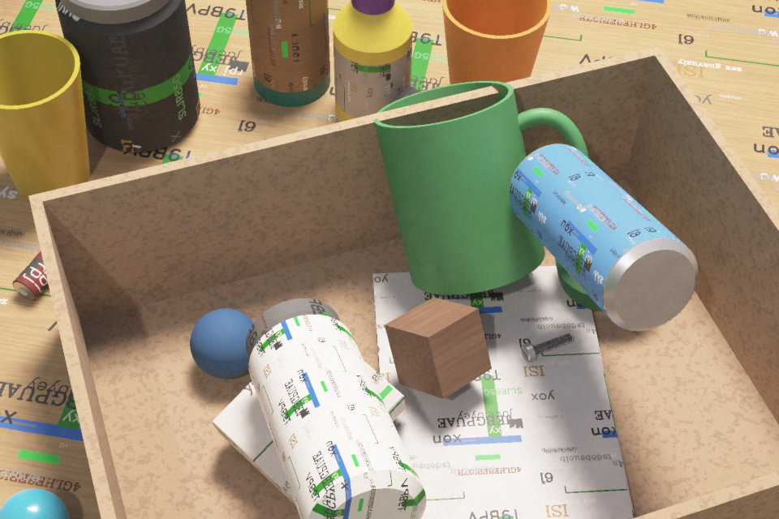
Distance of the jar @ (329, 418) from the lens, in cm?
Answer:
60.2
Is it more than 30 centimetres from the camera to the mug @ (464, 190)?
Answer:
yes
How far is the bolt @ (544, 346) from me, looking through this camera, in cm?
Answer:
76.2
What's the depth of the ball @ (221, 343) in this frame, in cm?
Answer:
73.6
